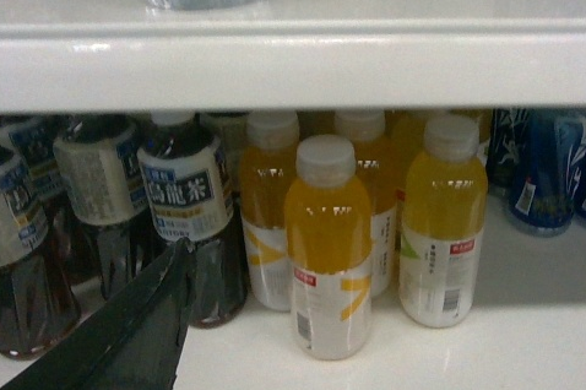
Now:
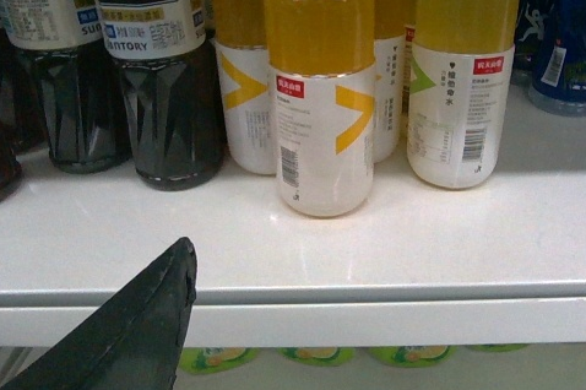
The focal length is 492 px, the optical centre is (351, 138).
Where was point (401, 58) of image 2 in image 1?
[393, 226]
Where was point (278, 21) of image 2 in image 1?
[296, 230]
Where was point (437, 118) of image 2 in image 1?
[421, 281]
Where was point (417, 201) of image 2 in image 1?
[405, 342]
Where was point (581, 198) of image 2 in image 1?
[540, 337]
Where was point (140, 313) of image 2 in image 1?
on the gripper
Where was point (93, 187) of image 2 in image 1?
hidden
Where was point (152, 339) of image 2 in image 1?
on the gripper
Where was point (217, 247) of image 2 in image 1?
out of view
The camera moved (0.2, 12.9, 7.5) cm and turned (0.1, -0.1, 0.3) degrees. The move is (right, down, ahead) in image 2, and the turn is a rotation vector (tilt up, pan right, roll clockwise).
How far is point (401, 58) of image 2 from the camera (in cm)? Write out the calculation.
Match in image 1: (393, 226)
Lens distortion: small
With the camera's turn undone = (393, 226) rotated by (-0.1, 0.1, -0.3) degrees = (394, 227)
Shift in y = 227 - 58 = 169 px
Pixels from centre = 227 - 138 = 89 px
Depth = (focal length · move down - pixels from centre · move ahead) / shift = (492 · 12.9 - 89 · 7.5) / 169 = (6346.8 - 667.5) / 169 = 5679.3 / 169 = 33.6 cm
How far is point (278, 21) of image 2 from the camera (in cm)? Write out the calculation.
Match in image 1: (296, 230)
Lens distortion: small
With the camera's turn undone = (296, 230) rotated by (-0.1, 0.1, -0.3) degrees = (297, 231)
Shift in y = 231 - 21 = 210 px
Pixels from centre = 231 - 138 = 93 px
Depth = (focal length · move down - pixels from centre · move ahead) / shift = (492 · 12.9 - 93 · 7.5) / 210 = (6346.8 - 697.5) / 210 = 5649.3 / 210 = 26.9 cm
